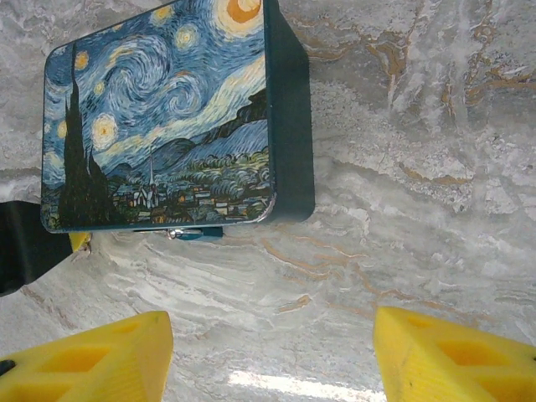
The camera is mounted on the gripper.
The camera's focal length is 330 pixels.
Q: how far are the fingertips from the box seen at 159,117?
About 136 mm.
